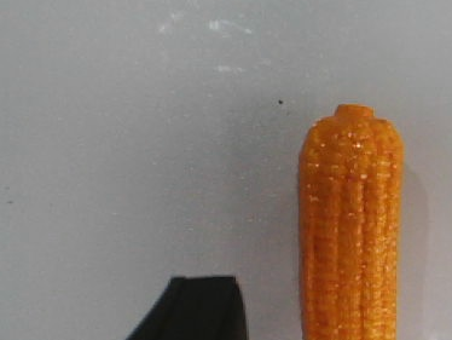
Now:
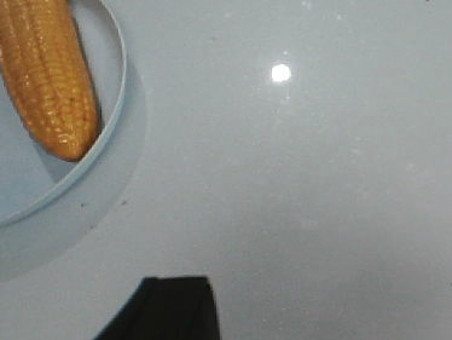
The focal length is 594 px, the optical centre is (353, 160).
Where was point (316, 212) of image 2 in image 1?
out of view
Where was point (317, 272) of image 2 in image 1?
out of view
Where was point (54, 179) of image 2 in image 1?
out of view
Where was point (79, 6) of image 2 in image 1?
out of view
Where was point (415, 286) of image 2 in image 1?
out of view
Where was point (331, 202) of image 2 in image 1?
out of view
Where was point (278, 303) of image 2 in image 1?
out of view
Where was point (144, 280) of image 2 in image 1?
on the gripper
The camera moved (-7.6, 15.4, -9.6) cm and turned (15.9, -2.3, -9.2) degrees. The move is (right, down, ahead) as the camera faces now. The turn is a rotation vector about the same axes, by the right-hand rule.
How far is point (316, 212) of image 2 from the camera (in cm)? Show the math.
Match in image 1: out of view, so can't triangulate
Depth by eye: about 34.0 cm
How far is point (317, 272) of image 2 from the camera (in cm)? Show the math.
Match in image 1: out of view, so can't triangulate
Depth by eye: about 32.7 cm
